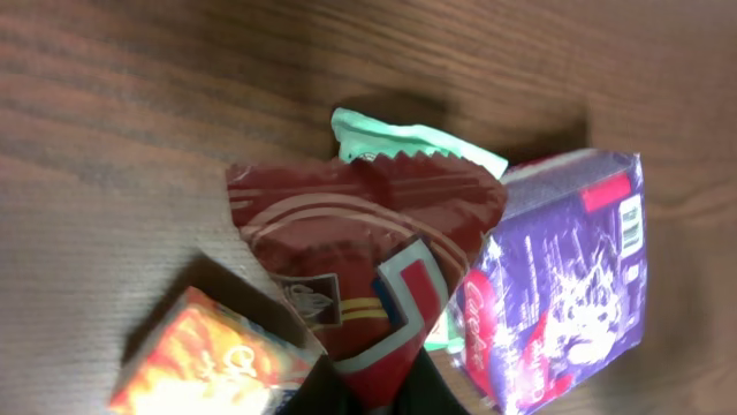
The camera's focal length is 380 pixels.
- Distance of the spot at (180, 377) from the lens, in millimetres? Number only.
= 151
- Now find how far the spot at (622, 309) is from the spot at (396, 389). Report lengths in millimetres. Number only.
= 212
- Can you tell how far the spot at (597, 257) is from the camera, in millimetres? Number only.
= 194
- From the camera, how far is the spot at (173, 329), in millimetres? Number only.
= 148
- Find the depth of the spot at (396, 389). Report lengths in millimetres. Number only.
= 61
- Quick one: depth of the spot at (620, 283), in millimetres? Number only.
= 210
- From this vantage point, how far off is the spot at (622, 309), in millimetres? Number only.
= 216
